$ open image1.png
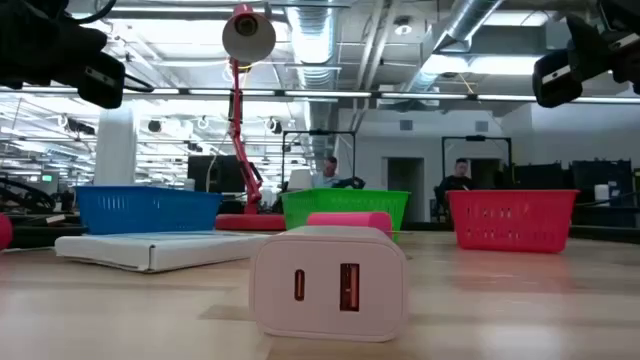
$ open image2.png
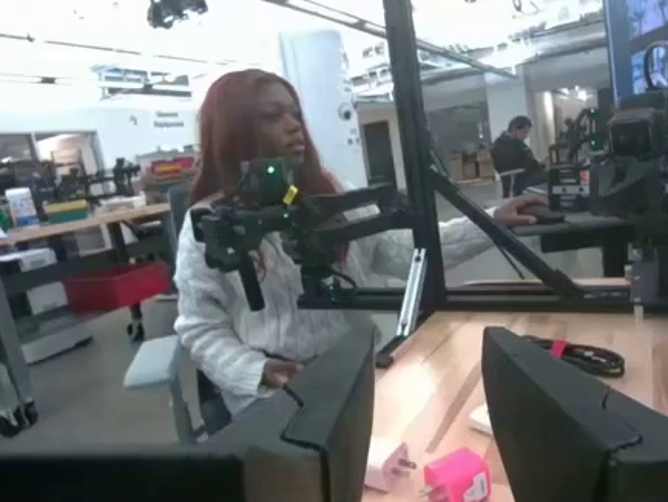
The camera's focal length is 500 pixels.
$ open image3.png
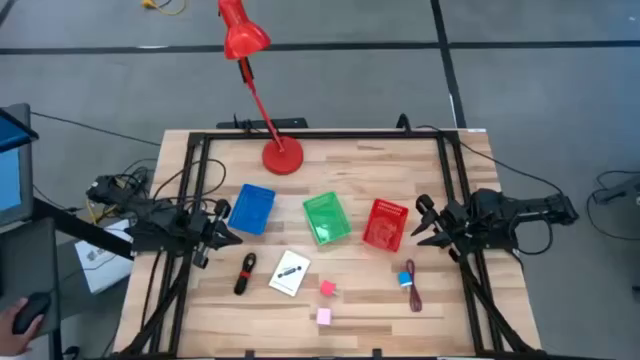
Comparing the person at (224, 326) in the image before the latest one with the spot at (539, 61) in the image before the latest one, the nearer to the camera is the person at (224, 326) in the image before the latest one.
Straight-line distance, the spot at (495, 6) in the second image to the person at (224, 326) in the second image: 4.01 m.
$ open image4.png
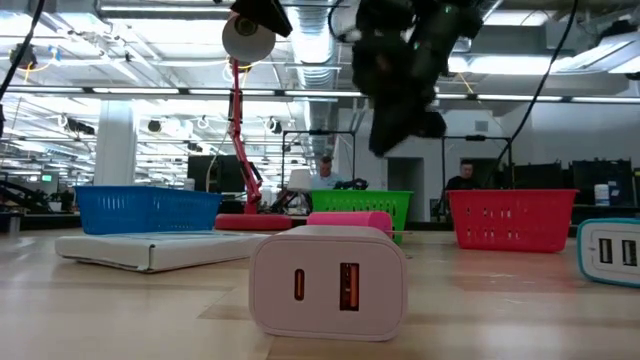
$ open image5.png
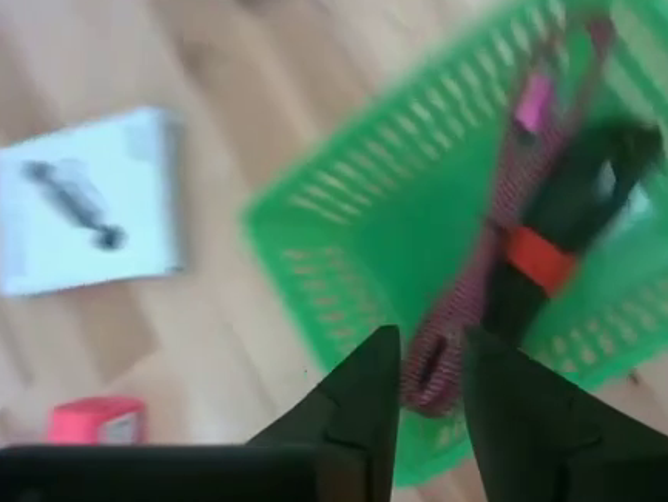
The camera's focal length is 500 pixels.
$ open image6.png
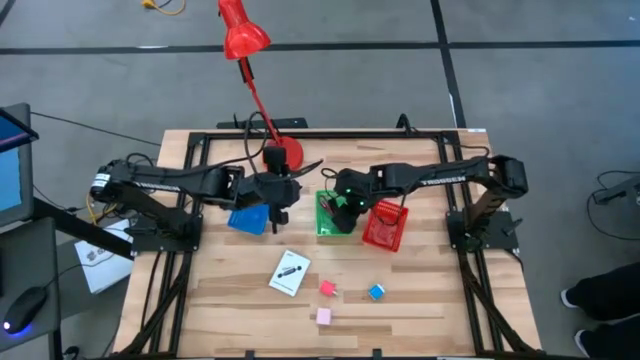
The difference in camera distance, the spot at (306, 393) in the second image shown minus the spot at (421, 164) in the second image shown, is -0.70 m.
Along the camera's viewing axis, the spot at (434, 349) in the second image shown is 0.67 m out.
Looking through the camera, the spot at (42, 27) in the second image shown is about 4.14 m away.
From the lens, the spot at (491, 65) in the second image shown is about 4.04 m away.
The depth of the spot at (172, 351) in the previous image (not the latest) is 0.27 m.
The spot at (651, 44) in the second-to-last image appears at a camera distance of 0.15 m.
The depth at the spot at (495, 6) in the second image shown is 3.96 m.
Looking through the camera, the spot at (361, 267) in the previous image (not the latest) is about 0.22 m away.
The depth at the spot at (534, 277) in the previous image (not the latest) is 0.17 m.
